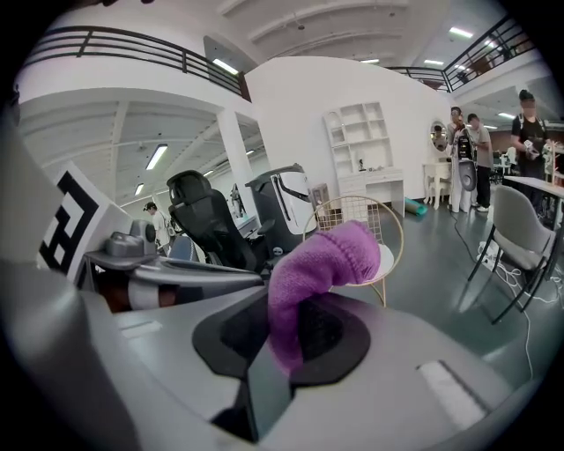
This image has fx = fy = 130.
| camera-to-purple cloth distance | 8 cm |
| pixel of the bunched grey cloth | bunched grey cloth not found |
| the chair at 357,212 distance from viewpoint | 191 cm |
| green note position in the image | can't see any green note |
